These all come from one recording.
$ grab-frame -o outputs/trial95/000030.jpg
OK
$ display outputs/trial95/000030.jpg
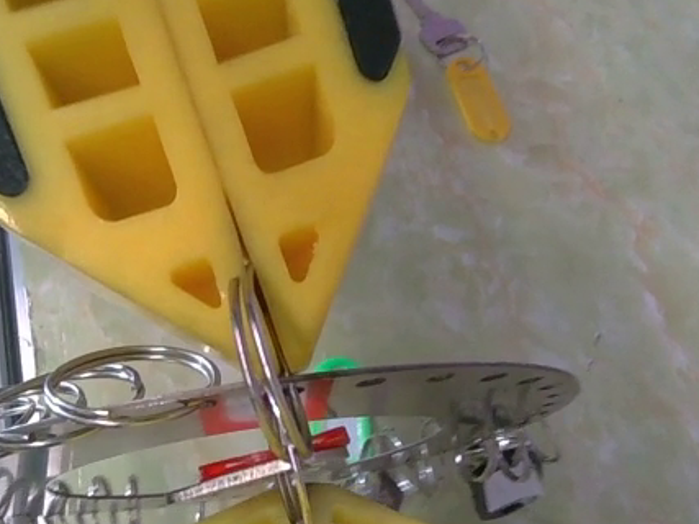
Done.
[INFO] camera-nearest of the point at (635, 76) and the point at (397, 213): the point at (397, 213)
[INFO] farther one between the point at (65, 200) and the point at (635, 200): the point at (635, 200)
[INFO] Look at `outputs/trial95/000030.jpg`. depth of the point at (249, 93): 7.3 centimeters
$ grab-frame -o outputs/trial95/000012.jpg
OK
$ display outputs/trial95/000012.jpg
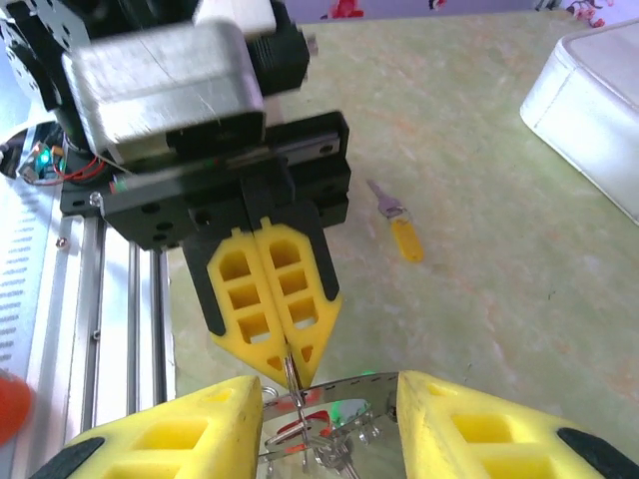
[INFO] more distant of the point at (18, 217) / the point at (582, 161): the point at (582, 161)
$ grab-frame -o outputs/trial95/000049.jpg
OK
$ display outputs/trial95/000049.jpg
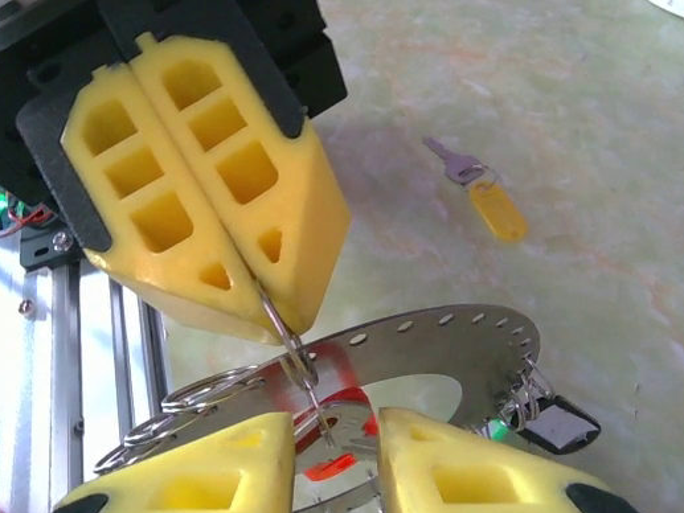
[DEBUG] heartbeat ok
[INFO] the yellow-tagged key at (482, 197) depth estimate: 33.6 centimeters
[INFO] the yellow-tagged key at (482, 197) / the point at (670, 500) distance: 18.6 centimeters
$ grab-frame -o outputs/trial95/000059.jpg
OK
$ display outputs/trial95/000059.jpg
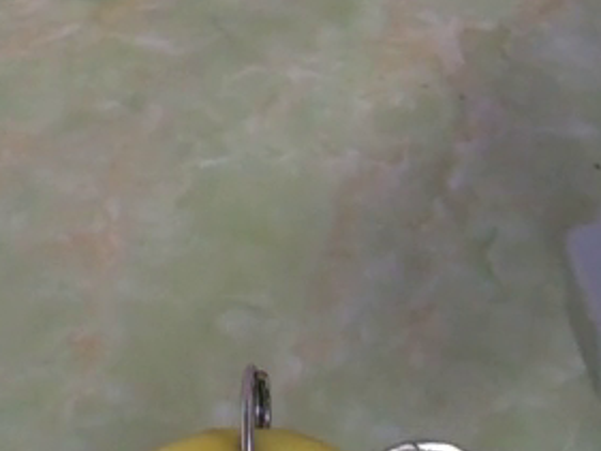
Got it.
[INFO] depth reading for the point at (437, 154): 38.9 centimeters
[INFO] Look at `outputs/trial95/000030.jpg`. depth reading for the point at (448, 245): 28.6 centimeters
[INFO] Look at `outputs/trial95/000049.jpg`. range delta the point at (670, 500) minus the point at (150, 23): 12.5 centimeters
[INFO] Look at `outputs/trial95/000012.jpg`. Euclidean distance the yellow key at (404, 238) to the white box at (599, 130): 24.7 centimeters
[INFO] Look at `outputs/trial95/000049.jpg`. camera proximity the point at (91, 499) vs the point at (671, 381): the point at (91, 499)
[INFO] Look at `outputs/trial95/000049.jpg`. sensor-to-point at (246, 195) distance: 10.5 centimeters
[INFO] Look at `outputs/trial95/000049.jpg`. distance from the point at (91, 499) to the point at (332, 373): 6.2 centimeters
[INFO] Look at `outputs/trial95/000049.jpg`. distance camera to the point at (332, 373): 11.8 centimeters
